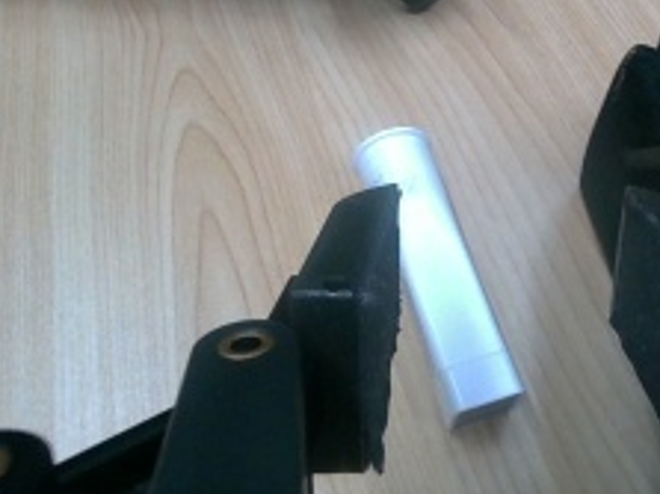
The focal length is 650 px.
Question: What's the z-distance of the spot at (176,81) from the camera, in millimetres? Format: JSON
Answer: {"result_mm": 251}

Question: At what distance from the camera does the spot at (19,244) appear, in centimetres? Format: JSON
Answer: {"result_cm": 22}

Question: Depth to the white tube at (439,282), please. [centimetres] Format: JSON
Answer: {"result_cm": 18}

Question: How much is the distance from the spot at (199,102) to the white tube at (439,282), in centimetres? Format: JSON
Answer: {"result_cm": 12}

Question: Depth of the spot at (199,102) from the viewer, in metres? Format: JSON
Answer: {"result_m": 0.24}

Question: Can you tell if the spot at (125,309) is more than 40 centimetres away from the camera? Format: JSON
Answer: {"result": false}

